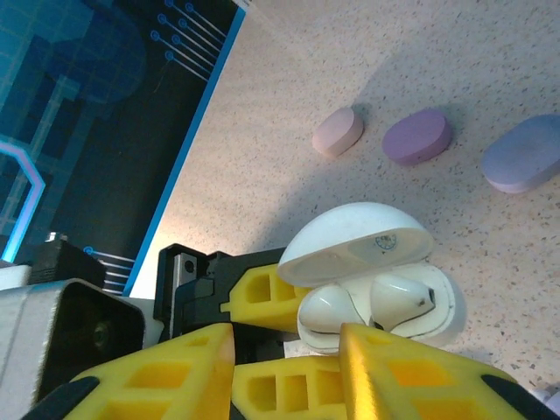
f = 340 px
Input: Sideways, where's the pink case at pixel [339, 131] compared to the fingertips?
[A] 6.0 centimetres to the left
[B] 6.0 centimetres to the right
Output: [B] 6.0 centimetres to the right
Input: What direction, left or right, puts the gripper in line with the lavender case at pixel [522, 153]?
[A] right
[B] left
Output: [A] right
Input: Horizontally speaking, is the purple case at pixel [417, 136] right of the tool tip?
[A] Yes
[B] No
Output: [A] Yes
